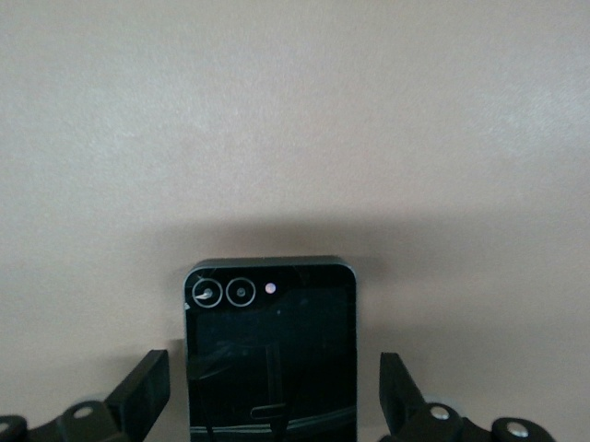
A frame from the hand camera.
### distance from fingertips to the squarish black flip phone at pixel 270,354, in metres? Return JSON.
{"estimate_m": 0.026}

